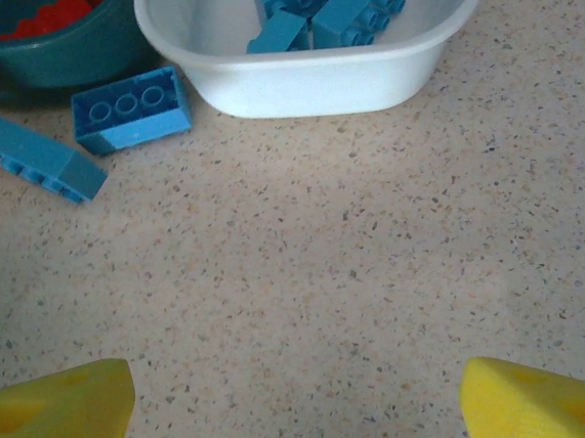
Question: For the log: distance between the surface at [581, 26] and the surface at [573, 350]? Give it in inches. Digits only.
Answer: 7.3

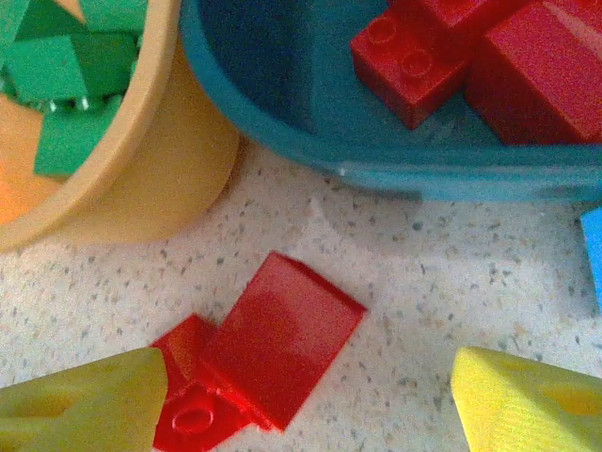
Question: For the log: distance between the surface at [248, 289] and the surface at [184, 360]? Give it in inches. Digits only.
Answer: 1.3

